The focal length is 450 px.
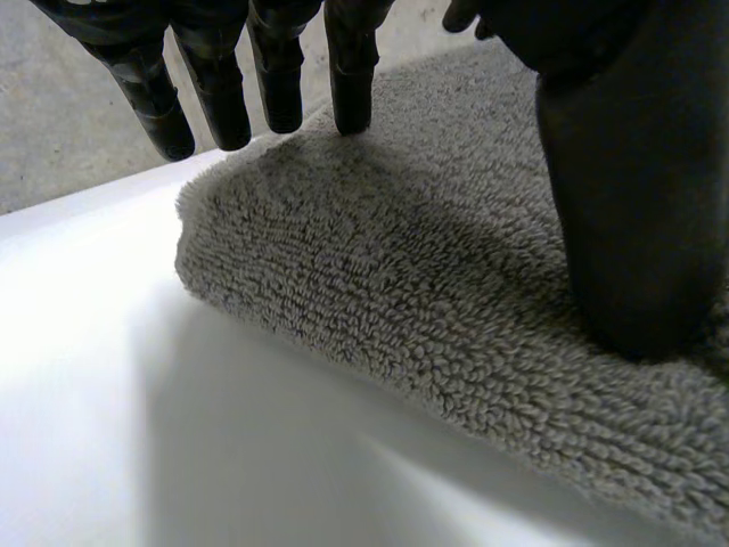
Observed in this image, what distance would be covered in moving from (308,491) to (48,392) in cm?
16.2

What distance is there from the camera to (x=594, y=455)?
0.092 m

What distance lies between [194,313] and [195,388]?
0.068 metres

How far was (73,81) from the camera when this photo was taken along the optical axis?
19.90 inches

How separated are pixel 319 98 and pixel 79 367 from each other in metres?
0.533

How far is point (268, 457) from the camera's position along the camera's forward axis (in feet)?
0.572

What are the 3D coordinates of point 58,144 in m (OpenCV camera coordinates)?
(-0.357, -0.155, 0.516)

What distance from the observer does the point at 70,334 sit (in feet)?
0.893

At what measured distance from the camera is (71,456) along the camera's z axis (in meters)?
0.192

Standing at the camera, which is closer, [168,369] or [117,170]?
[168,369]

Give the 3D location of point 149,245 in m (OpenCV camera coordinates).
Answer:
(-0.177, -0.026, 0.365)

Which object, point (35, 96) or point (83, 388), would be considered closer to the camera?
point (83, 388)

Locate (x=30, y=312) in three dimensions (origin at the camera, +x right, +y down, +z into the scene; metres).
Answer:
(-0.225, 0.024, 0.297)

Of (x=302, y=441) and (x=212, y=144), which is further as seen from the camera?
(x=212, y=144)

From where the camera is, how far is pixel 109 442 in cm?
19.5

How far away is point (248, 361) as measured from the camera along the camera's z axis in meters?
0.225

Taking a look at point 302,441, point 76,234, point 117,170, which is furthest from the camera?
point 117,170

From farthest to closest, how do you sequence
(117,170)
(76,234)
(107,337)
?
(117,170) > (76,234) > (107,337)

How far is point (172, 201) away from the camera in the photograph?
0.447 meters

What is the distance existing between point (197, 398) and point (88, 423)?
0.052 metres

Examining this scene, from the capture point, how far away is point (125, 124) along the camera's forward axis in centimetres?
54.6

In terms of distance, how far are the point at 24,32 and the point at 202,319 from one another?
0.441m

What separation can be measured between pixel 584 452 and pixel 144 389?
20.4 cm
